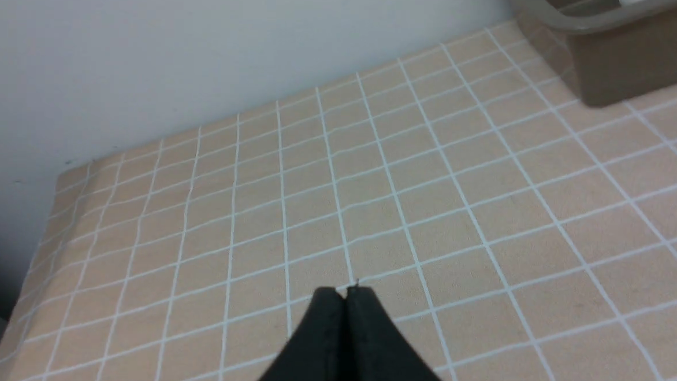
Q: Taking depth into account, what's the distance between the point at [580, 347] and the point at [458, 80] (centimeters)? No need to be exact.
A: 31
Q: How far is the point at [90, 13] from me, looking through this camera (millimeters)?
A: 539
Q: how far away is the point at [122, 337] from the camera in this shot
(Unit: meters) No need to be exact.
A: 0.39
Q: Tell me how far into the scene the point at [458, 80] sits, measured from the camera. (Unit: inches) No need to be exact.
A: 20
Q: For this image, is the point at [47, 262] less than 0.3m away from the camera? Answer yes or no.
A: No.
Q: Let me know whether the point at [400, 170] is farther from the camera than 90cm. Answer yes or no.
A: No.
